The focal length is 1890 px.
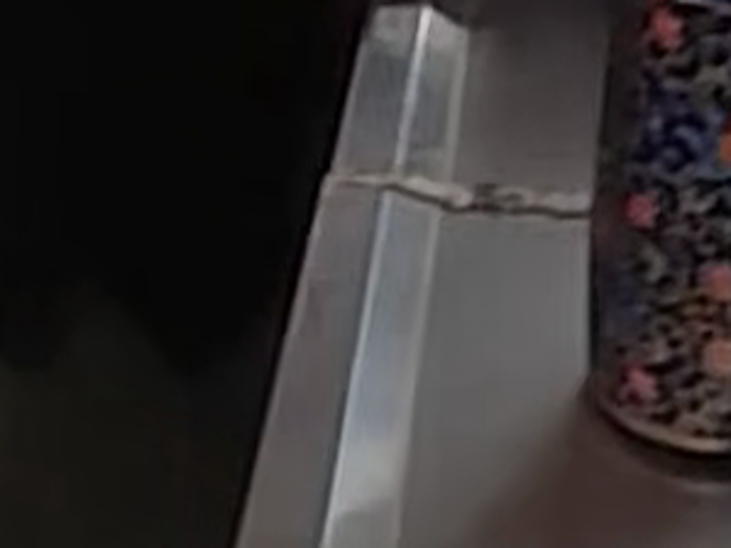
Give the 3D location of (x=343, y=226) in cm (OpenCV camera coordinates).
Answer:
(-0.8, -1.8, 70.0)

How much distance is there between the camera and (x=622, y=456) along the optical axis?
0.588m

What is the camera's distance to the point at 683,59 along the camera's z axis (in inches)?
19.72

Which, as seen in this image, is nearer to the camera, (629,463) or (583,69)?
(629,463)

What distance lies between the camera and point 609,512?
590 mm

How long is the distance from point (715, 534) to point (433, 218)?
0.589ft

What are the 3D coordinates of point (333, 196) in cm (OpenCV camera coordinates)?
(-1.1, -2.8, 69.4)

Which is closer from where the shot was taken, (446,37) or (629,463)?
(629,463)

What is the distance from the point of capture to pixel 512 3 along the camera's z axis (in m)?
0.844

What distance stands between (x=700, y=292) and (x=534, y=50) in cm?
31.9

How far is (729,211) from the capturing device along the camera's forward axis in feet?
1.697

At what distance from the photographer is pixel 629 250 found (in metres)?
0.545

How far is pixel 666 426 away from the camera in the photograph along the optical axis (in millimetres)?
570

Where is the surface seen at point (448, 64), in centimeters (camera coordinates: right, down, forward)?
(3.8, -9.6, 86.5)

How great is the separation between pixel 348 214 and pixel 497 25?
0.178m

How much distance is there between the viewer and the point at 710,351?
1.785 ft

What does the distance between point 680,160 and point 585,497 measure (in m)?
0.130

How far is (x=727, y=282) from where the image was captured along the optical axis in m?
0.531

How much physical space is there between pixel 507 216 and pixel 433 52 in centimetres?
18.8

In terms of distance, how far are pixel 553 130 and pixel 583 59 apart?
4.5cm
